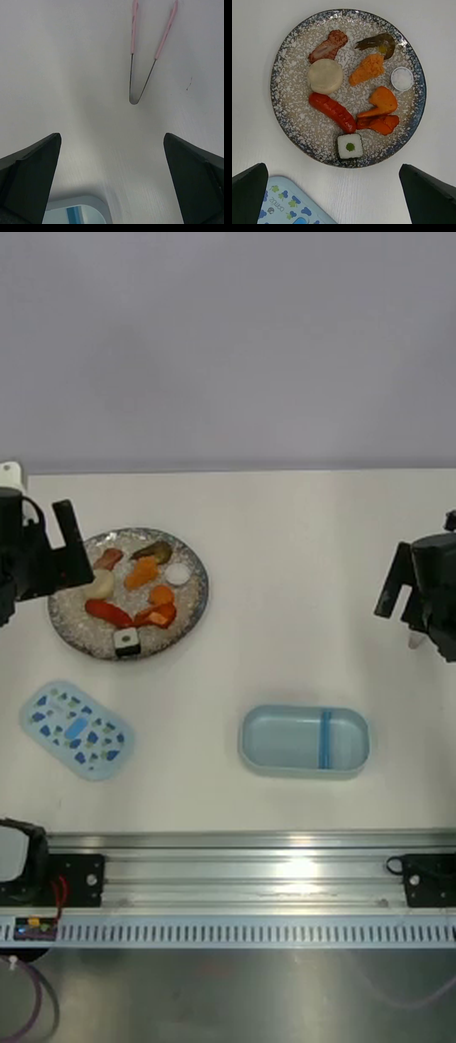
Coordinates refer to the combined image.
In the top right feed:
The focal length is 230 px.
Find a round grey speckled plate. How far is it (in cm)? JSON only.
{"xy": [294, 112], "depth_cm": 38.3}
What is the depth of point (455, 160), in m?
0.439
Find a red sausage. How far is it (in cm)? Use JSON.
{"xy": [332, 112], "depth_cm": 37.1}
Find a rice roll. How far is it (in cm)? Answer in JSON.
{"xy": [350, 146], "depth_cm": 37.3}
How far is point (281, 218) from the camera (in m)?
0.373
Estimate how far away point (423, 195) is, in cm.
11.3
